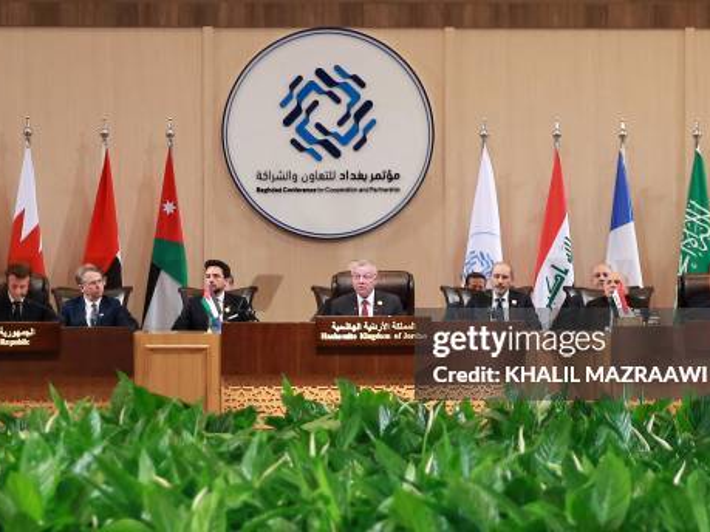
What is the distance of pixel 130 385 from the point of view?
17.1 feet

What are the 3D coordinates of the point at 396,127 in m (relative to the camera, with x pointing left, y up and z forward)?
(-0.31, 1.04, 21.47)

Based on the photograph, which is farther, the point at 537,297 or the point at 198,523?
the point at 537,297

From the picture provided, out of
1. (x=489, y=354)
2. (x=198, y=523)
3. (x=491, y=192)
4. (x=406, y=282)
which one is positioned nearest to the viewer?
(x=198, y=523)

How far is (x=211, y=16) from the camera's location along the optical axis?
847 inches

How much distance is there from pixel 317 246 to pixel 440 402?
16.5m

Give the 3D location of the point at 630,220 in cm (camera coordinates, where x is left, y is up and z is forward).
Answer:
(-199, 33, 2069)

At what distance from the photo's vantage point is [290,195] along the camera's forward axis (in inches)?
844

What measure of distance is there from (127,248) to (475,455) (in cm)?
1759

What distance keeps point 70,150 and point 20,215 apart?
110 cm

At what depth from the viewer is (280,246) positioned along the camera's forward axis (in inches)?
846

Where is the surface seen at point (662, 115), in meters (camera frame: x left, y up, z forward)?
(-2.34, 1.14, 21.68)

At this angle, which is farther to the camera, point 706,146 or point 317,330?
point 706,146

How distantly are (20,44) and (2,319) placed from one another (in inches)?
246

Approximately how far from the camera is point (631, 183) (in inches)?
850

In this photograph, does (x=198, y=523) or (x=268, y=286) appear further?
(x=268, y=286)

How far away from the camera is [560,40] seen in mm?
21749

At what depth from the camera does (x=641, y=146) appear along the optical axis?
2163 cm

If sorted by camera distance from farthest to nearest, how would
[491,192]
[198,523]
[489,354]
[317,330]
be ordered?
[491,192], [317,330], [489,354], [198,523]

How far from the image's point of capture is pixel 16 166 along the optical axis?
21.4 metres

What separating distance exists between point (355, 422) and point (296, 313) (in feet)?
56.0

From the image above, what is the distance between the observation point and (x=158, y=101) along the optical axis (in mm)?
21628

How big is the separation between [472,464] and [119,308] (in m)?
12.9
